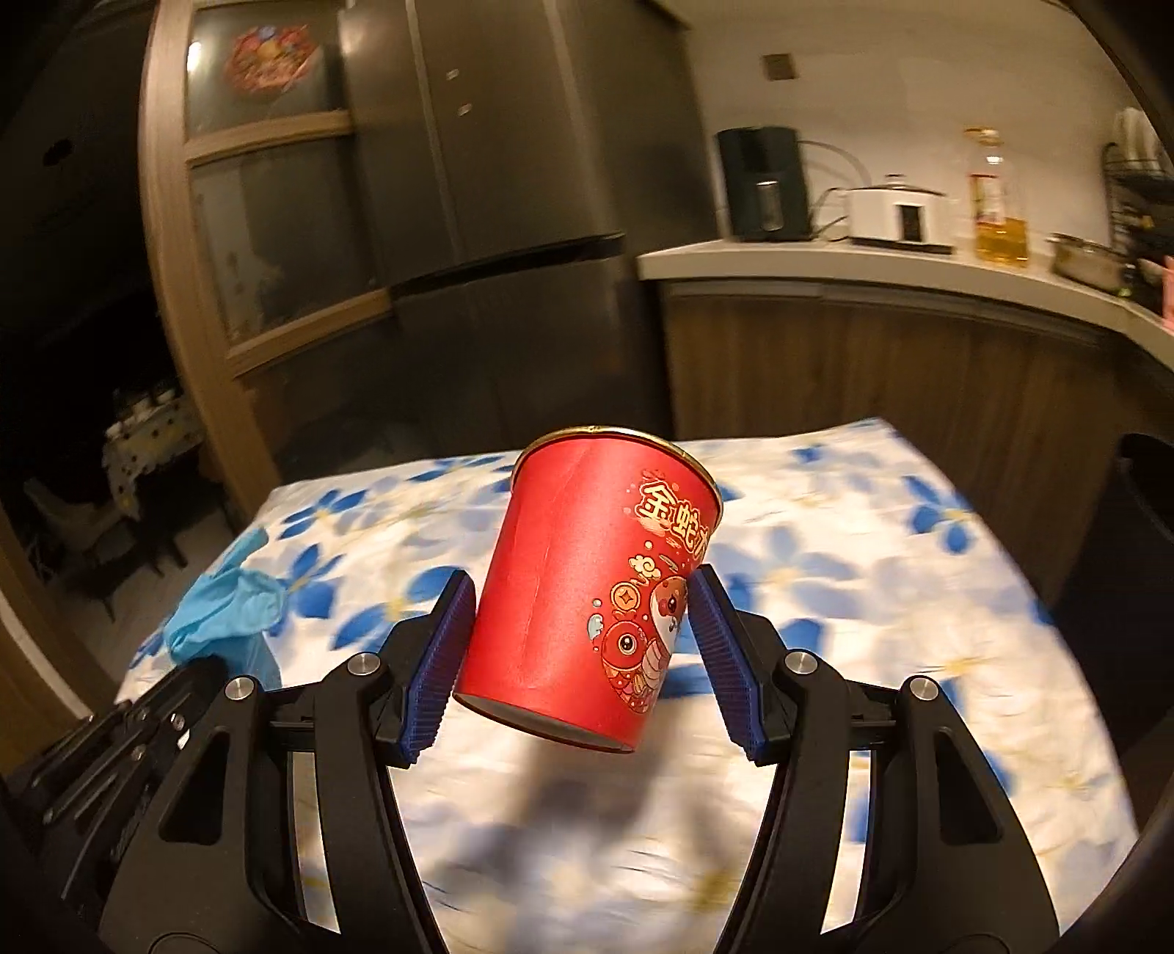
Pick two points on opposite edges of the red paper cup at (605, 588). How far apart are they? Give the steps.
Real span ≈ 5.1 cm
Opposite edges: (492, 558), (684, 609)
Apparent span = √((684 - 492)² + (609 - 558)²) = 199 px
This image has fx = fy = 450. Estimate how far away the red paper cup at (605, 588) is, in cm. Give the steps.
Depth = focal length × real span / apparent span = 450 × 5.1 / 199 = 11.5 cm
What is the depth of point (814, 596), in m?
0.228
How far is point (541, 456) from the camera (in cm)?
12.5
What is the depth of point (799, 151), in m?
0.796
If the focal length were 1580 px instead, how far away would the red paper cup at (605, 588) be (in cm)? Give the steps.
Depth = focal length × real span / apparent span = 1580 × 5.1 / 199 = 40.5 cm
